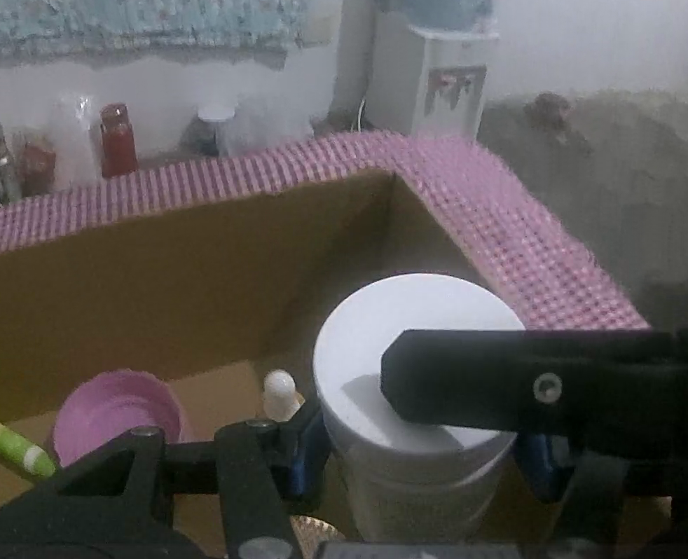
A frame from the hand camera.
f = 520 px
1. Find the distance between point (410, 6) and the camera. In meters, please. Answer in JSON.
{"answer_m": 1.25}
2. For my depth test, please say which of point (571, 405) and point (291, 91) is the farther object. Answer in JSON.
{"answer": "point (291, 91)"}
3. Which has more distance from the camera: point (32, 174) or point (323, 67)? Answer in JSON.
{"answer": "point (323, 67)"}
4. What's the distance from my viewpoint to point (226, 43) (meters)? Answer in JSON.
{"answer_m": 1.24}
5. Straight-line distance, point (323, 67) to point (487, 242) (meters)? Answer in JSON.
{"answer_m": 1.15}
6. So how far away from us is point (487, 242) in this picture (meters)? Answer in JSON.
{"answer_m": 0.41}
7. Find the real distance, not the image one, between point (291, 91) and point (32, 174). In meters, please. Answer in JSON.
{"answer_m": 0.74}
